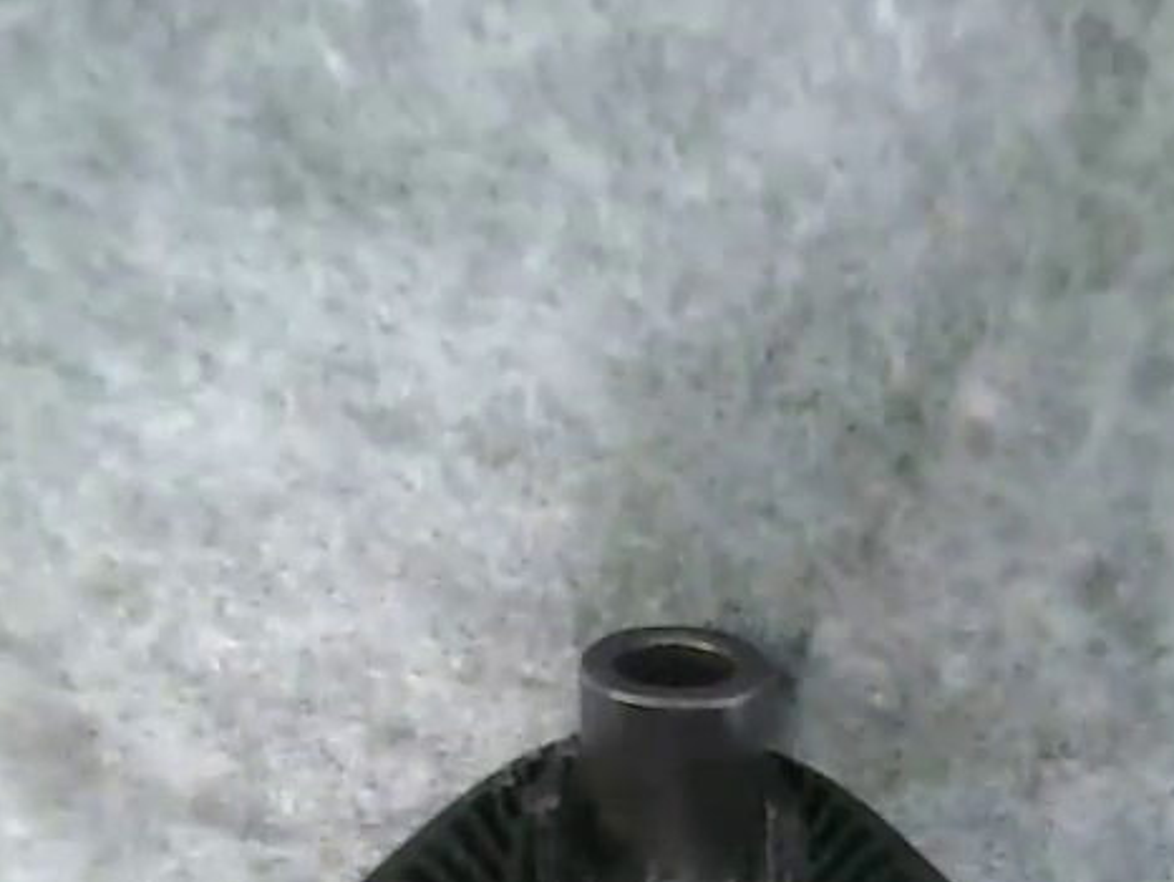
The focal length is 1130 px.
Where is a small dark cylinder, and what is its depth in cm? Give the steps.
Location: (681, 699)
Endpoints: (576, 807), (764, 823)
Span in pixels = sqrt((764 - 576)**2 + (823 - 807)**2) = 189 px
Actual span ~ 1.8 cm
Distance = focal length * actual span / span in pixels = 1130 * 1.8 / 189 = 10.8 cm
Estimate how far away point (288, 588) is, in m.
0.119
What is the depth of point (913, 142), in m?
0.102
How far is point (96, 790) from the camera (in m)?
0.128
